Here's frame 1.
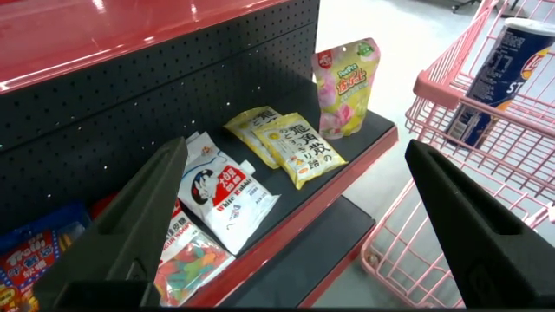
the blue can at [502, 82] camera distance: 43.1 centimeters.
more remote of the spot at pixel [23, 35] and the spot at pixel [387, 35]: The spot at pixel [387, 35].
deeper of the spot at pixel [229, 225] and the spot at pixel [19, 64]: The spot at pixel [229, 225].
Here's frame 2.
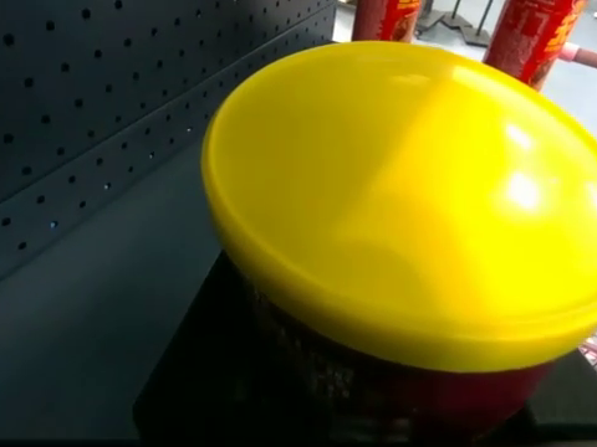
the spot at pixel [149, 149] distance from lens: 36.6 centimeters.
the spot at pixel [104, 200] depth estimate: 33.8 centimeters.
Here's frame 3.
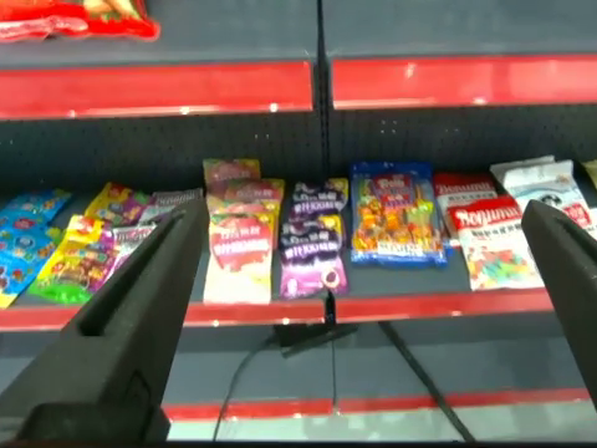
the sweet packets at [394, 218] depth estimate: 70.9 centimeters.
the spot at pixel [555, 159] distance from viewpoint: 79.9 centimeters.
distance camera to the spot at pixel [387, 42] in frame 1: 237.5 centimeters.
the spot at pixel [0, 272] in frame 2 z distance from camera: 28.3 centimeters.
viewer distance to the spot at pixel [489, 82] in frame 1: 44.1 centimeters.
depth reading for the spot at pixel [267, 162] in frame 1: 60.5 centimeters.
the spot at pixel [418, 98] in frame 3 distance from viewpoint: 36.2 centimeters.
